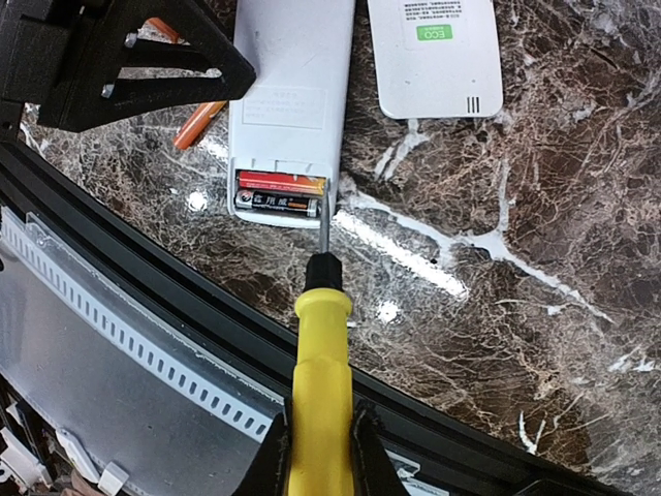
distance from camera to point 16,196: 25 cm
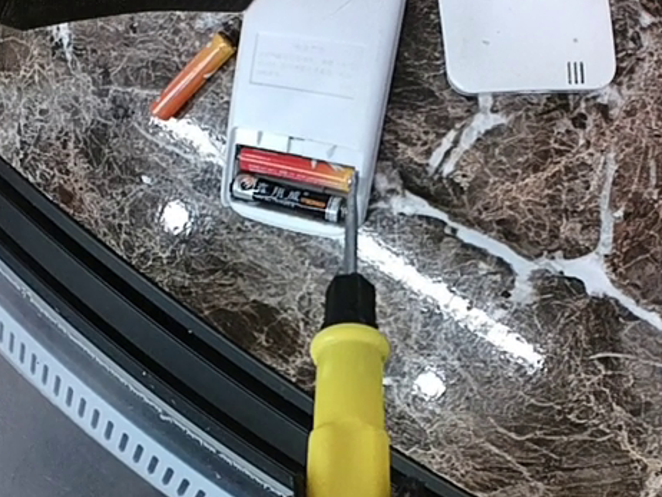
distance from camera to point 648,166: 15 cm
